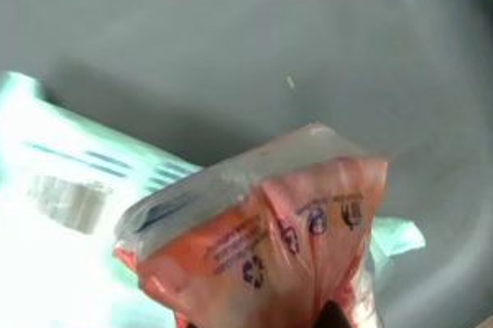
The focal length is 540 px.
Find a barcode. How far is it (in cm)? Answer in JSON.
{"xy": [69, 200], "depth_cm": 15.9}
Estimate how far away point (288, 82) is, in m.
0.171
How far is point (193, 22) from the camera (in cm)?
16.2
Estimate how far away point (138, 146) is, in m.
0.159
